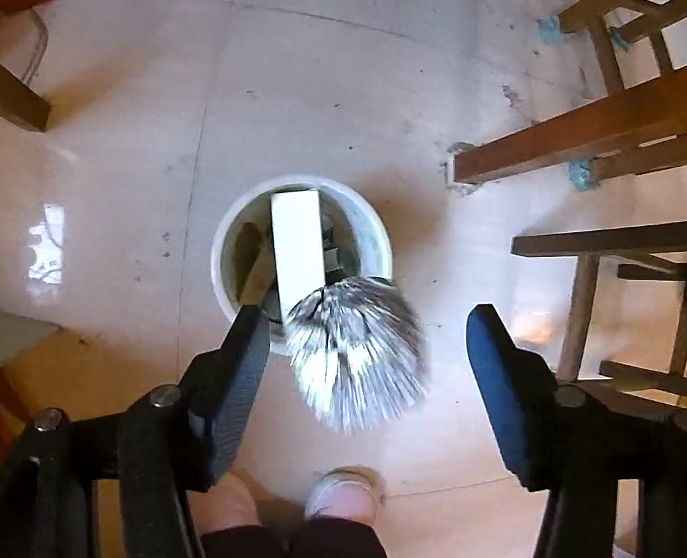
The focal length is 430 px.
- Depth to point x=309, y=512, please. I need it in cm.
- Approximately 58.8 cm.
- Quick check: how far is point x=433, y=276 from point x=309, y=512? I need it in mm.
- They're about 420 mm apart.
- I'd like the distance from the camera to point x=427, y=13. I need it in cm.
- It's about 60.8 cm away.
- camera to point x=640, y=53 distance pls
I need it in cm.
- It's 74.1 cm away.
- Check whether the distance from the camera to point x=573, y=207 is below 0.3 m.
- No
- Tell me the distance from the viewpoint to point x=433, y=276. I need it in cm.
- It's 63.9 cm away.
